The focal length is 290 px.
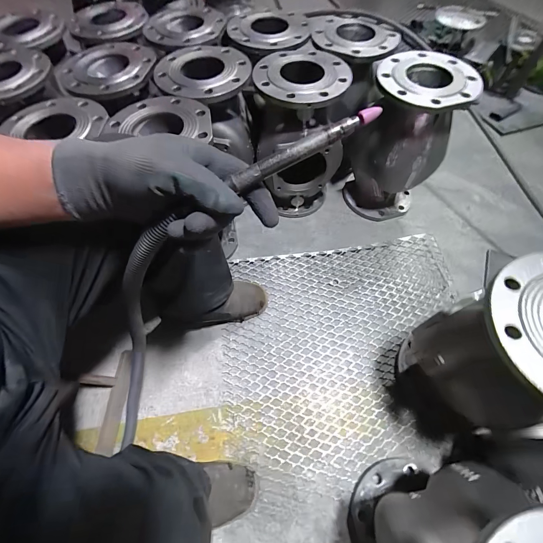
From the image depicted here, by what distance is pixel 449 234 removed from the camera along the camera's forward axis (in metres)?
0.84

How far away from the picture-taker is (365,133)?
0.74m

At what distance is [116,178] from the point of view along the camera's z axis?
0.24 metres

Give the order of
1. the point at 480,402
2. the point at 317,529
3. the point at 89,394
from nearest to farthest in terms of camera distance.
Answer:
the point at 480,402 → the point at 317,529 → the point at 89,394

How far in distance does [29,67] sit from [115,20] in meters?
0.23

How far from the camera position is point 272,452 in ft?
1.97

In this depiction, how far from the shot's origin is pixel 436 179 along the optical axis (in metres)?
0.94

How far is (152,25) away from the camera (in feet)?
2.34

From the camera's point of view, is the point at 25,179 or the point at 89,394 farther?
the point at 89,394

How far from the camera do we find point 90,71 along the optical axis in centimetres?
65.2

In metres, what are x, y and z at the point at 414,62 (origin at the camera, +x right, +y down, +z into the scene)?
(0.301, -0.441, 0.605)

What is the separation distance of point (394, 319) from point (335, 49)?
653mm

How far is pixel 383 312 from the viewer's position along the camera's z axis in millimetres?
737

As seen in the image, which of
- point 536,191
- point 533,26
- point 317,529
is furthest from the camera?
point 533,26

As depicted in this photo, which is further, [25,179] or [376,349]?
[376,349]

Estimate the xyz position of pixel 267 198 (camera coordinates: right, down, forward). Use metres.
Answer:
(-0.004, -0.070, 0.274)

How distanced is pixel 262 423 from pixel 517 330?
0.49 meters

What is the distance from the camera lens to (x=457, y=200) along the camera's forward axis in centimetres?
90.5

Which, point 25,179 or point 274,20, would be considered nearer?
point 25,179

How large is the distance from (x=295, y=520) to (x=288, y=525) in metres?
0.01

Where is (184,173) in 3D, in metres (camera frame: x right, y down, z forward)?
(-0.069, -0.077, 0.227)

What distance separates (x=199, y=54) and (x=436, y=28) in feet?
3.54

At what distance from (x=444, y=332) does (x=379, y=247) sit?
1.306 feet
